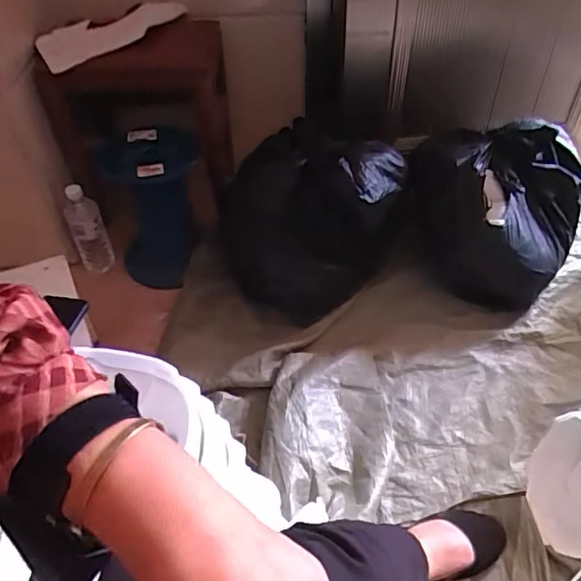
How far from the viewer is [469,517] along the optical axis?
789mm

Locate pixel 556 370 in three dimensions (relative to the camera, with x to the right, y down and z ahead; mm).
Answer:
(523, 157, 1001)

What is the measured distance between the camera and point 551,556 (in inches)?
29.79

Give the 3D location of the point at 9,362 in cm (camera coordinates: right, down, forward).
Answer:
(-13.8, 3.5, 25.8)

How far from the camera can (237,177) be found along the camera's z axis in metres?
1.021

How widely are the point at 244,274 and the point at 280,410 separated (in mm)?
338

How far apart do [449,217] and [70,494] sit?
3.000 feet

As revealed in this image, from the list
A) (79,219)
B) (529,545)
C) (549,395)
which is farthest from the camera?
(79,219)

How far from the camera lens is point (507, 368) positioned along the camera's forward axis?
0.993 metres

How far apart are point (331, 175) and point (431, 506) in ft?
1.880

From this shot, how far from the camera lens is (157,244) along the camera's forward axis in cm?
119.9

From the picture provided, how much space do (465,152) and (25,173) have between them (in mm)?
837

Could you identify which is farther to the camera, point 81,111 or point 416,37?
point 416,37

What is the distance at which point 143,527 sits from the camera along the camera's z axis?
0.228 metres

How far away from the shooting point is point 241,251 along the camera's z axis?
1.089m

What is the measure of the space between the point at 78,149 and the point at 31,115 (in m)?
0.101

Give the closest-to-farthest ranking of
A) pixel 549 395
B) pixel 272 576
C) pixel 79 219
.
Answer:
1. pixel 272 576
2. pixel 549 395
3. pixel 79 219

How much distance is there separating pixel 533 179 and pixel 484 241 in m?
0.174

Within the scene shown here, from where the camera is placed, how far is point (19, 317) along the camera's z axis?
0.260 metres

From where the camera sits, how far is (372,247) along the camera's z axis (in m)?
1.017

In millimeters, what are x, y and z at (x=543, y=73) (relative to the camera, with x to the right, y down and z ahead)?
(647, -555, 1299)

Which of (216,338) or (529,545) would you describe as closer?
(529,545)

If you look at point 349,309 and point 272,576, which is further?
point 349,309
